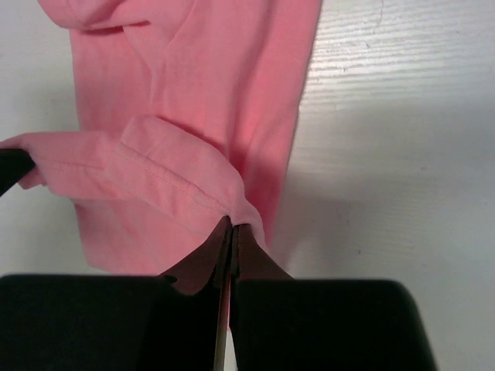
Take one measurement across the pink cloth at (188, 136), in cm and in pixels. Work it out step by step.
Actual span: about 17.6 cm
Opposite edges: (18, 136), (292, 136)
Span in pixels = 292 - 18 = 274 px
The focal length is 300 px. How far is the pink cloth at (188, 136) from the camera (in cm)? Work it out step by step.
Depth = focal length * actual span / span in pixels = 300 * 17.6 / 274 = 19.3 cm
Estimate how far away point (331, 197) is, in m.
0.204
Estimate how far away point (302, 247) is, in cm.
22.1
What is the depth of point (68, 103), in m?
0.259
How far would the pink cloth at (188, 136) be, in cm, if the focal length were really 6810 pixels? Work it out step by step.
Depth = focal length * actual span / span in pixels = 6810 * 17.6 / 274 = 437.4 cm
